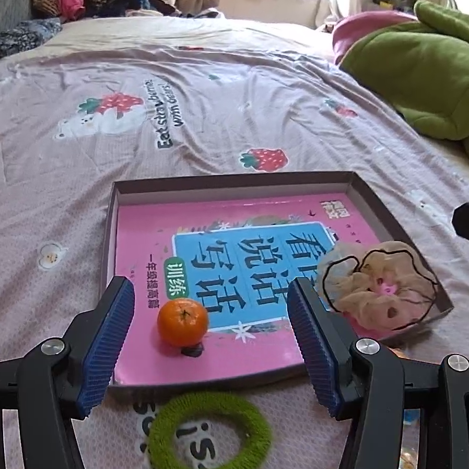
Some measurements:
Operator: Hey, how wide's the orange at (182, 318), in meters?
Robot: Roughly 0.037 m.
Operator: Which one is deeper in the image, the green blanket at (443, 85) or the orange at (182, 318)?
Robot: The green blanket.
